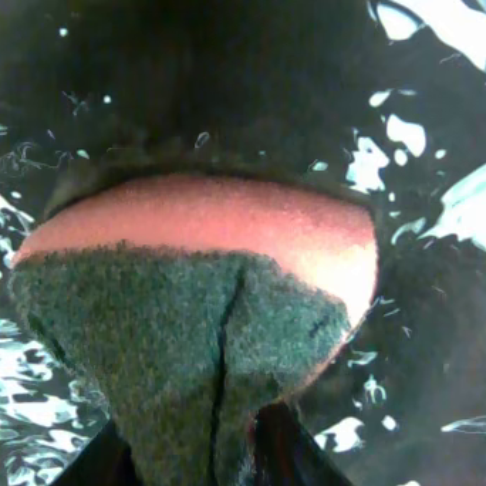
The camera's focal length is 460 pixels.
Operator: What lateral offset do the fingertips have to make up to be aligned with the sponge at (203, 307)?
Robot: right: 0.001 meters
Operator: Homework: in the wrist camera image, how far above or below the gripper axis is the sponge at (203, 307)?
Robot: up: 0.036 meters
